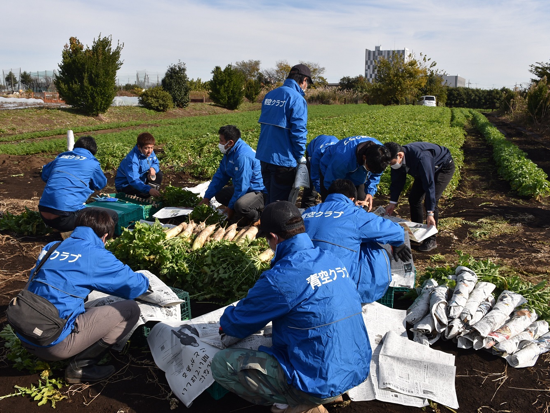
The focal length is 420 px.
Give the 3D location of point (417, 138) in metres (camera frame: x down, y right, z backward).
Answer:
(-2.27, 4.78, -14.17)

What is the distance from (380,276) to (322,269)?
1.33m

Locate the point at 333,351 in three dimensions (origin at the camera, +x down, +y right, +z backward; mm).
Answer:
(897, 360, -2614)

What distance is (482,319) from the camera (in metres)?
3.80

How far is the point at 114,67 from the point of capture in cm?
2965

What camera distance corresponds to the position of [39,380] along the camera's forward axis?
3.21m

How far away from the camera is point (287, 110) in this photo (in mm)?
5984

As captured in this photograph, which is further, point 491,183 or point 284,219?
point 491,183

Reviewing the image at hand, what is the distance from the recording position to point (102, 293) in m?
3.68

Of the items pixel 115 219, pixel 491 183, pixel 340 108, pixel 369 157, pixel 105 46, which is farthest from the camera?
pixel 340 108

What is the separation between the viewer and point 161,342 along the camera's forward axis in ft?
11.4

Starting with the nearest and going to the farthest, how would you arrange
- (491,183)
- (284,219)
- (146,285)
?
(284,219)
(146,285)
(491,183)

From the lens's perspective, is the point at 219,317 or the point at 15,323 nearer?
the point at 15,323

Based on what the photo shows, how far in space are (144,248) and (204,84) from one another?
2091 inches

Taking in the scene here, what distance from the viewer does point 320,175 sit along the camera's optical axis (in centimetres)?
625

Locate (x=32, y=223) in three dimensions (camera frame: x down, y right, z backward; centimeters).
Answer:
(27, -377, -648)

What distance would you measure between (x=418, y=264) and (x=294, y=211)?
3368 mm

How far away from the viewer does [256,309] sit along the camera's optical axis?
271 cm

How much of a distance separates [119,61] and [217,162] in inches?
908

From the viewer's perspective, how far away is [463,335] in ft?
12.4

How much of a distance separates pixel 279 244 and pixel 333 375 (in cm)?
89

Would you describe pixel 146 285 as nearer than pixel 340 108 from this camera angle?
Yes

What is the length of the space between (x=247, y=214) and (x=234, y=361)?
3480 mm
